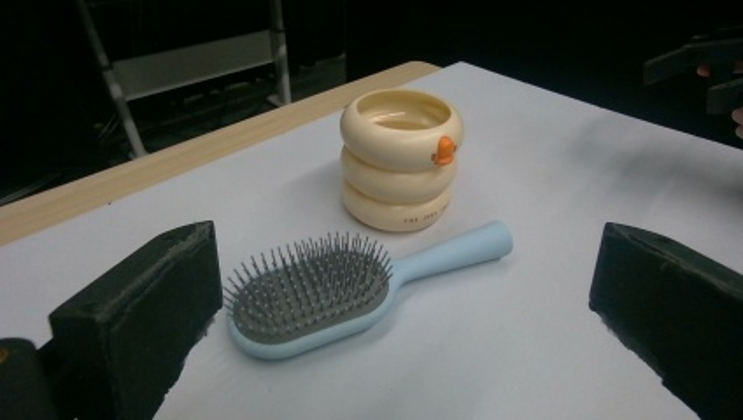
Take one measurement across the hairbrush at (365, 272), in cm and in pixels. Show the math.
Physical size ≈ 22.2 cm
Edges: (228, 322), (501, 223)
Size in pixels = √((501 − 228)² + (322 − 223)²) = 290 px
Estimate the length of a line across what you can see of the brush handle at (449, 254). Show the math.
Physical size ≈ 2.3 cm
Edges: (445, 240), (453, 269)
Size in pixels = √((453 − 445)² + (269 − 240)²) = 30 px
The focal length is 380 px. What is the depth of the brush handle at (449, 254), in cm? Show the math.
Depth = focal length × physical size / size in pixels = 380 × 2.3 / 30 = 29.1 cm
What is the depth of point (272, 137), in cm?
50.4
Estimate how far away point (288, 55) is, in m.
2.154
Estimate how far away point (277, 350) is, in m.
0.238
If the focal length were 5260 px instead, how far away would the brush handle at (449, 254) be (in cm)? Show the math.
Depth = focal length × physical size / size in pixels = 5260 × 2.3 / 30 = 403.3 cm
